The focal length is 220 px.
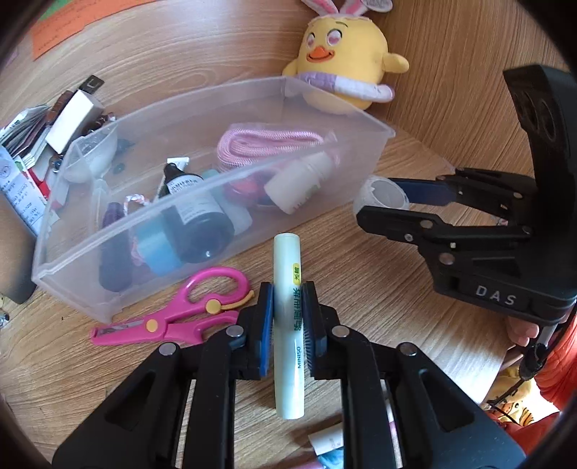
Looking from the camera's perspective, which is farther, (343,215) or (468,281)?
(343,215)

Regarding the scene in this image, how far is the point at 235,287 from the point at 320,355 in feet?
0.296

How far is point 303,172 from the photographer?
128 millimetres

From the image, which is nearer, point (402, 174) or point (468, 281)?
point (468, 281)

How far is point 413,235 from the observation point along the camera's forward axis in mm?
107

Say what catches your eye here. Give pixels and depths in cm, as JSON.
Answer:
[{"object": "pale green tube", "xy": [287, 260], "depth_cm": 12.1}, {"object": "tape roll", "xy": [382, 191], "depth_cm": 14.6}]

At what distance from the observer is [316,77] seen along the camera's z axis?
233mm

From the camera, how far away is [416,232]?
4.11 inches

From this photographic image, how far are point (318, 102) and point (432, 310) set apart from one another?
0.219m

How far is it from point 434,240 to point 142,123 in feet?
0.842

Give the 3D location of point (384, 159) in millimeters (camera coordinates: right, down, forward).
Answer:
(123, -94, 253)

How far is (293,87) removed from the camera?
0.719ft

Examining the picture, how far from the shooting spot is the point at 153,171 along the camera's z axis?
208mm

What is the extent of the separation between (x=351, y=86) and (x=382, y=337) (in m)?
0.271

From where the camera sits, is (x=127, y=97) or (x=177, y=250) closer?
(x=177, y=250)

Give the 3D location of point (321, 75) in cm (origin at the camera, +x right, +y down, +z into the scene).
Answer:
(4.2, -20.3, 23.0)

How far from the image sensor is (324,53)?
0.229 meters

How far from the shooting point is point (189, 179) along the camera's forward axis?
0.465 ft
